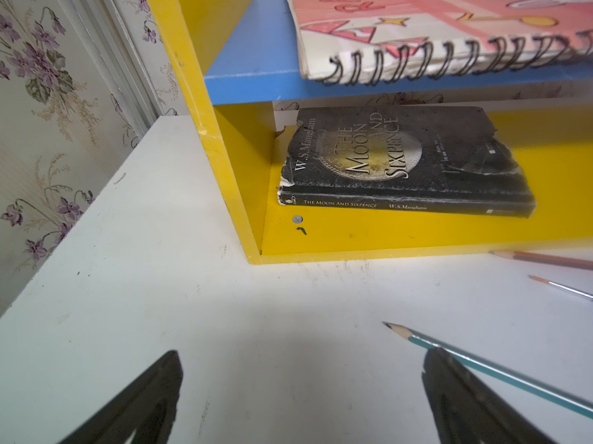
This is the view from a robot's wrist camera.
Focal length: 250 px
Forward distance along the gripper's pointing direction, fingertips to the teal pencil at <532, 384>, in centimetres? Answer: 2.9
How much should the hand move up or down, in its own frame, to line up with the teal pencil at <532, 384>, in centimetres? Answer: 6.2 down
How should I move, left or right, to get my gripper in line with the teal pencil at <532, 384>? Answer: right
